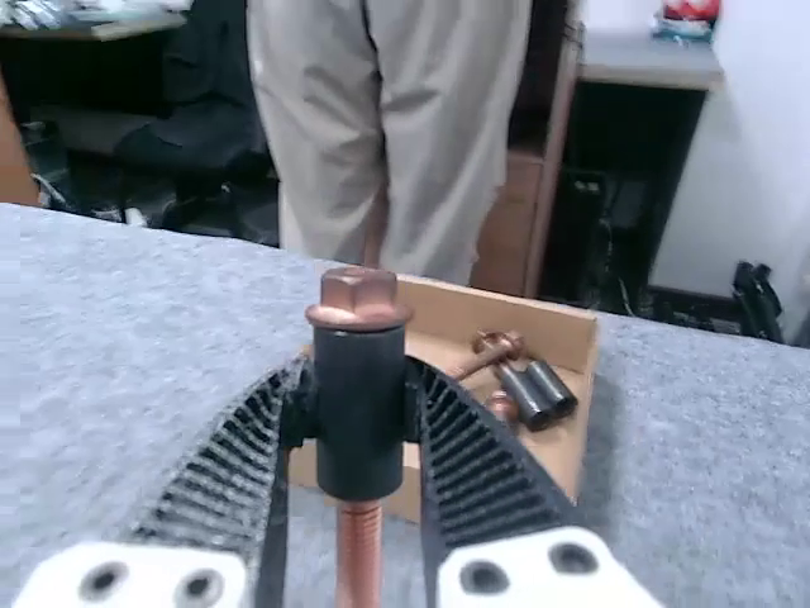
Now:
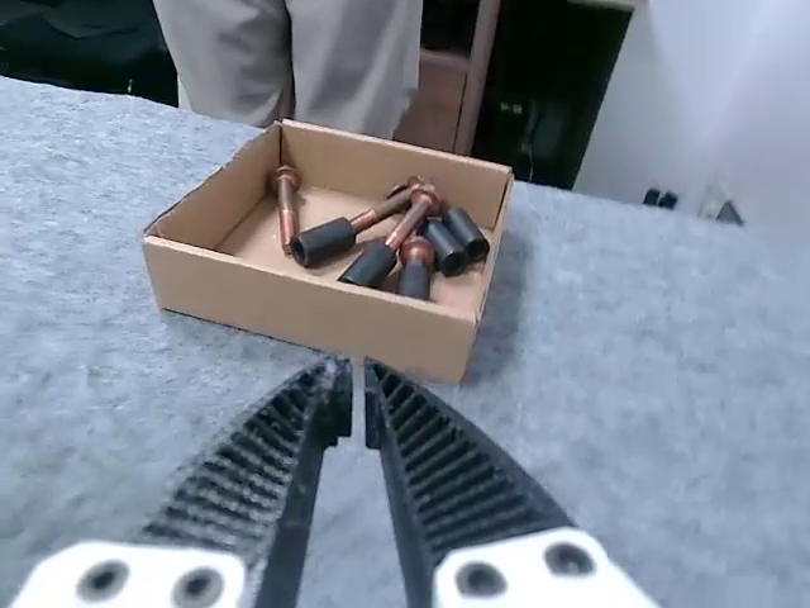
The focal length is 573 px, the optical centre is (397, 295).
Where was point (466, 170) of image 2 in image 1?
[552, 318]
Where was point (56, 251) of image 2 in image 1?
[172, 410]
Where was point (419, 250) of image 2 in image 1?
[503, 405]
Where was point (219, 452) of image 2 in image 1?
on the gripper
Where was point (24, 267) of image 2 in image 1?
[146, 429]
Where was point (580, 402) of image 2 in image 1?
[683, 588]
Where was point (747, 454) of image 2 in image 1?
out of view
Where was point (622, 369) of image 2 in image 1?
[727, 545]
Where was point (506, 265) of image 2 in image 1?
[595, 416]
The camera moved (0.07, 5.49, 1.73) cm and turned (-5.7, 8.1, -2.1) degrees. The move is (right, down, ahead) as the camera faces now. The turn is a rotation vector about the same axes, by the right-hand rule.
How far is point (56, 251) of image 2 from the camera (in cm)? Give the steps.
In image 1: (172, 410)
Lens distortion: small
With the camera's turn undone = (172, 410) rotated by (5.7, -8.1, 2.1) degrees = (73, 347)
Parallax in y = 347 - 251 = 96 px
Pixels from centre = 347 - 295 = 52 px
Depth = (focal length × move down - pixels from centre × move ahead) / parallax = (573 × 5.49 - 52 × 1.73) / 96 = (3145.77 - 89.96) / 96 = 3055.81 / 96 = 31.8 cm
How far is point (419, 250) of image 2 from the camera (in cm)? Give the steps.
In image 1: (503, 405)
Lens distortion: small
With the camera's turn undone = (503, 405) rotated by (5.7, -8.1, 2.1) degrees = (417, 348)
Parallax in y = 348 - 250 = 98 px
Pixels from centre = 348 - 295 = 53 px
Depth = (focal length × move down - pixels from centre × move ahead) / parallax = (573 × 5.49 - 53 × 1.73) / 98 = (3145.77 - 91.69) / 98 = 3054.08 / 98 = 31.2 cm
